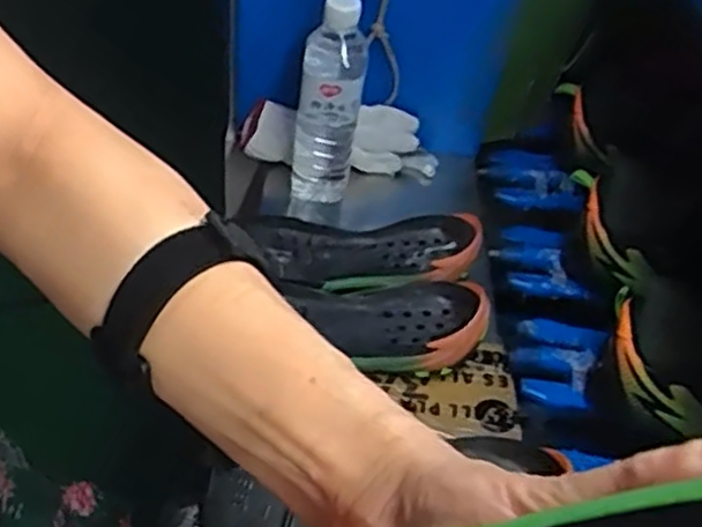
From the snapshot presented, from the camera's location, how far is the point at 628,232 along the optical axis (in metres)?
0.791

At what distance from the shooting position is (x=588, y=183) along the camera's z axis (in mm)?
810

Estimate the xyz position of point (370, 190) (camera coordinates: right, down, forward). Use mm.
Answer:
(19, -82, 916)

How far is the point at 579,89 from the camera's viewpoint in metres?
0.923

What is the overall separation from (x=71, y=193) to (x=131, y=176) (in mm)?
26

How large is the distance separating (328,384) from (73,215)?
0.394ft

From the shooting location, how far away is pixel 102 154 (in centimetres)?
31.7

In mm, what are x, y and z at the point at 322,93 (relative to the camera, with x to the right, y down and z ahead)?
(-29, -157, 752)

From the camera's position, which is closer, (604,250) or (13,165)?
(13,165)

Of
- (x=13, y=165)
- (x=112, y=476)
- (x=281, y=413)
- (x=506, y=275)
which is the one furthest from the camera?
(x=506, y=275)

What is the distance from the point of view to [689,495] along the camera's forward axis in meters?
0.163

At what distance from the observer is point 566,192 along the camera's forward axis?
0.964 meters

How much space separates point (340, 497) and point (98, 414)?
59.7cm

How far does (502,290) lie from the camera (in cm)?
85.8

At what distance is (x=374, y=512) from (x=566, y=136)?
0.809 meters

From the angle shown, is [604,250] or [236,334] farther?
[604,250]

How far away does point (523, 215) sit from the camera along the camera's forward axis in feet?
3.106

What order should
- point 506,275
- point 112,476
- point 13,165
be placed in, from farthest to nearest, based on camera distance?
point 506,275 > point 112,476 > point 13,165

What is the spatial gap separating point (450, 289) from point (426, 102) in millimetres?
302

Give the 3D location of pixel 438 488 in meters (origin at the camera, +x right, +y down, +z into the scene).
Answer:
(0.024, 0.063, 0.222)

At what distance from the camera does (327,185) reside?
853 millimetres

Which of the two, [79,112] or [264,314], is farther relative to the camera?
[79,112]

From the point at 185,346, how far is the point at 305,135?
0.537 m
